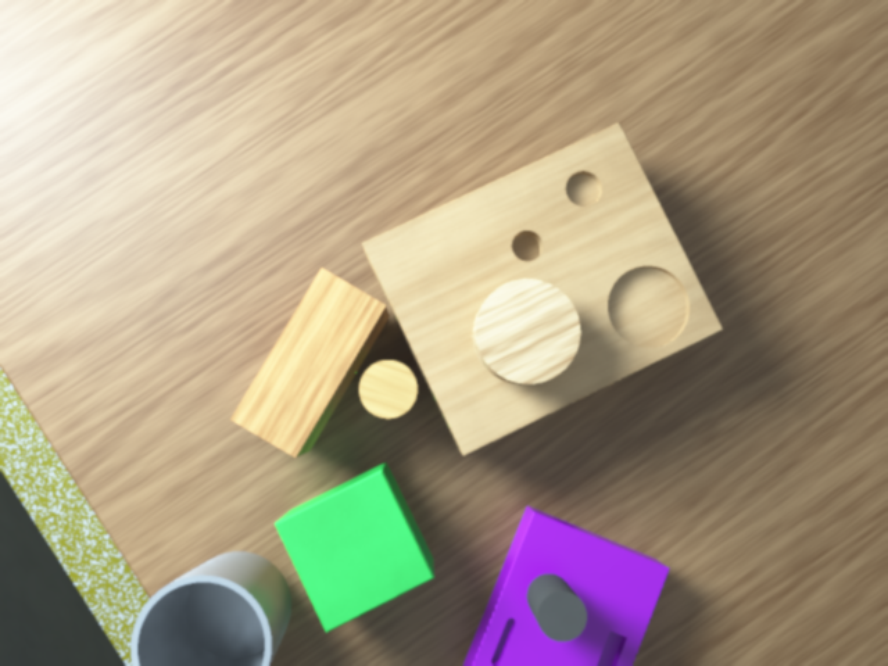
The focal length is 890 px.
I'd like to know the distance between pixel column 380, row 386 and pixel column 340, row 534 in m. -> 0.08 m
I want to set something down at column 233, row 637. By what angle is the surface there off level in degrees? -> 0 degrees
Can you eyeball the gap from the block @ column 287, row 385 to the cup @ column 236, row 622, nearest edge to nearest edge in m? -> 0.06 m
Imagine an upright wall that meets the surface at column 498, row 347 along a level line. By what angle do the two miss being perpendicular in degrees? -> 0 degrees
